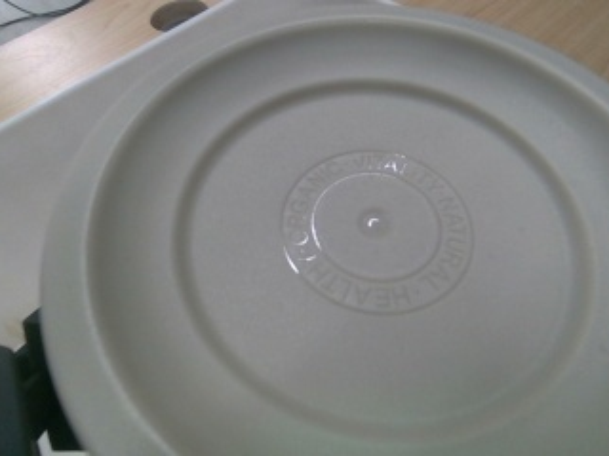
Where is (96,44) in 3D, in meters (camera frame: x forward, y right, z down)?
(0.329, -0.167, -0.148)

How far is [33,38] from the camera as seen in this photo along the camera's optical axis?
34.2 centimetres

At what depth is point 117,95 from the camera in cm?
15.8

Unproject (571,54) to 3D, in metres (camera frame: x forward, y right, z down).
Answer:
(0.280, 0.185, -0.120)

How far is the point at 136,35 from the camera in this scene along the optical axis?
33.3 centimetres

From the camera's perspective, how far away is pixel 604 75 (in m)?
0.27

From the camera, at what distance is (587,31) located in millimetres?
293

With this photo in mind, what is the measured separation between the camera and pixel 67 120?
15.1 cm

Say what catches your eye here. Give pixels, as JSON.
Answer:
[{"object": "round lid", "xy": [373, 236]}]

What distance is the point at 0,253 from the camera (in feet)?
0.52

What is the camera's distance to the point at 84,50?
326 mm

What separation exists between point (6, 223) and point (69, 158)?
0.03m
